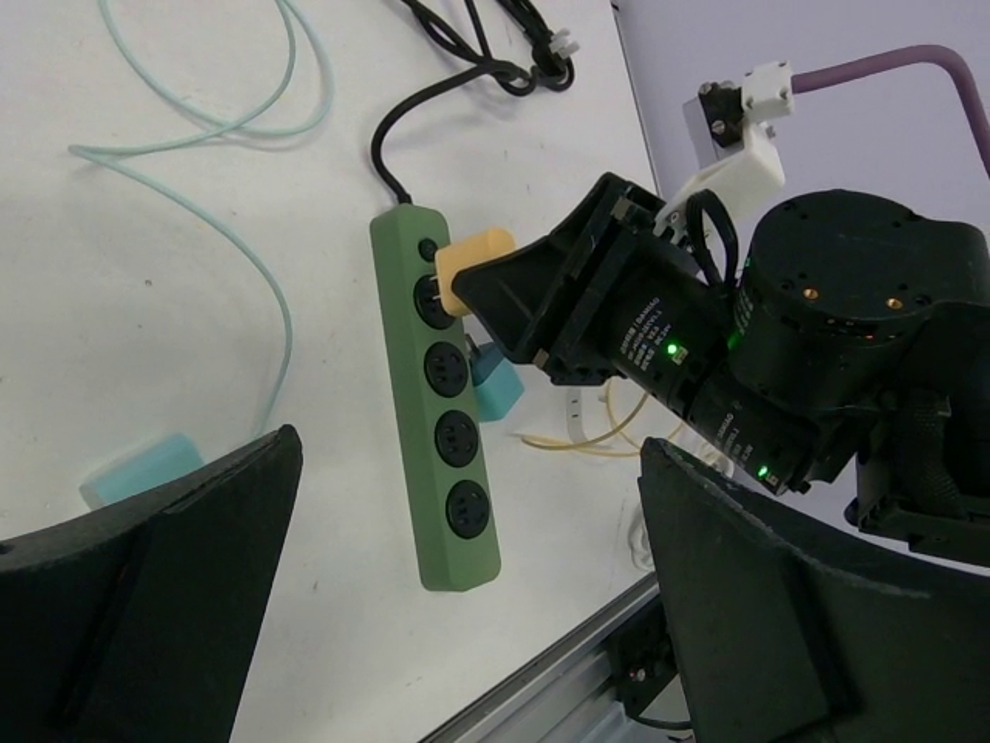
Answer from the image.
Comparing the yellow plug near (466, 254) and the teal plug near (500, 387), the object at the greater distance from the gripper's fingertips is the teal plug.
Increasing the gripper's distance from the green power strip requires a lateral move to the right.
